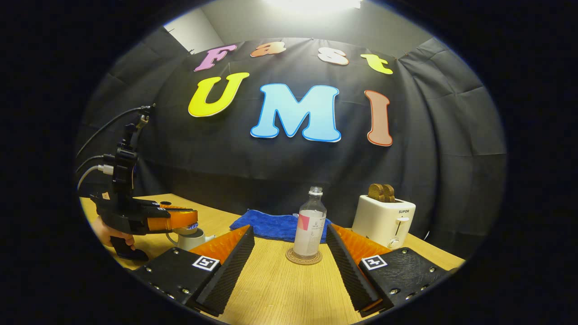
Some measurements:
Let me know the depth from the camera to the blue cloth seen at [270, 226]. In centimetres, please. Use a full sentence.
In camera coordinates, the blue cloth seen at [270, 226] has a depth of 42.4 centimetres.
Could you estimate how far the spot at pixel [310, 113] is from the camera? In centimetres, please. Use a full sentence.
The spot at pixel [310, 113] appears at a camera distance of 54.4 centimetres.
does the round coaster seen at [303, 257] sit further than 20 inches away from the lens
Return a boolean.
false
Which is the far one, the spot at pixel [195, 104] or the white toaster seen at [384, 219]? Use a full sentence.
For the spot at pixel [195, 104] versus the white toaster seen at [384, 219], the deeper object is the spot at pixel [195, 104].
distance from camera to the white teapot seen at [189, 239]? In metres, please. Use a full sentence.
The white teapot seen at [189, 239] appears at a camera distance of 0.177 metres.
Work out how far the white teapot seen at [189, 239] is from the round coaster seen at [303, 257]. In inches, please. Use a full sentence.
The estimated distance from the round coaster seen at [303, 257] to the white teapot seen at [189, 239] is 9.9 inches.
